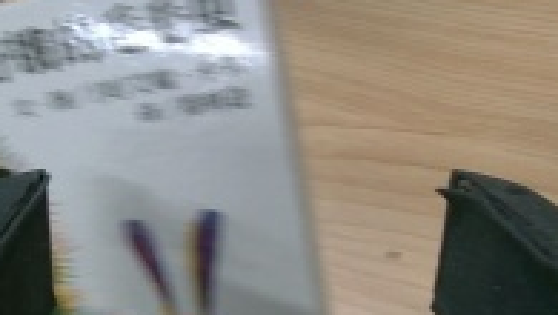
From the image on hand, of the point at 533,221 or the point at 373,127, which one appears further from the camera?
the point at 373,127

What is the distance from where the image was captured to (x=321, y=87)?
23.1 cm

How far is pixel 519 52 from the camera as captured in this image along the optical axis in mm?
216

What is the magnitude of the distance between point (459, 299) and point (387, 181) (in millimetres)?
102

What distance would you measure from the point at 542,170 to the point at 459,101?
3.6 cm

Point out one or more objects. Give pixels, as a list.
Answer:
- cover [61, 87]

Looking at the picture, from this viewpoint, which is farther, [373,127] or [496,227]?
[373,127]

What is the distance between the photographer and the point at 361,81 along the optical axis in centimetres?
22.7

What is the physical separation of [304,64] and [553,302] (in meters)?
0.176

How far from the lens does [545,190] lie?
0.181 meters

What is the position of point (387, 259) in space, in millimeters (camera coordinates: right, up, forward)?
(30, -29, 180)

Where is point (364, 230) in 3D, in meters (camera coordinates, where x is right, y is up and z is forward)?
(0.024, -0.022, 0.188)

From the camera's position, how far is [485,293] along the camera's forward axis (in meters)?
0.088

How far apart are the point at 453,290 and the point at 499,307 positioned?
1.2 cm

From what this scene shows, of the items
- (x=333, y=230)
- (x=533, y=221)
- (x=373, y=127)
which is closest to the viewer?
(x=533, y=221)

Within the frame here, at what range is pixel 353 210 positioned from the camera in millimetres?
193

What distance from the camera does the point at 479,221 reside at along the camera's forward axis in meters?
0.089

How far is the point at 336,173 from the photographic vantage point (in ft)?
0.669
